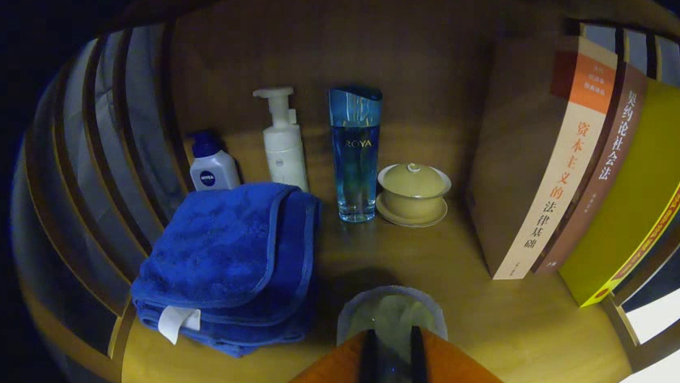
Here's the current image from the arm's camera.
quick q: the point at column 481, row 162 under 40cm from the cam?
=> Yes
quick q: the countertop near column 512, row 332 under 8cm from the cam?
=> No
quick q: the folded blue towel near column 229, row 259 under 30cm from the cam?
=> Yes
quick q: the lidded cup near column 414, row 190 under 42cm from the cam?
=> Yes
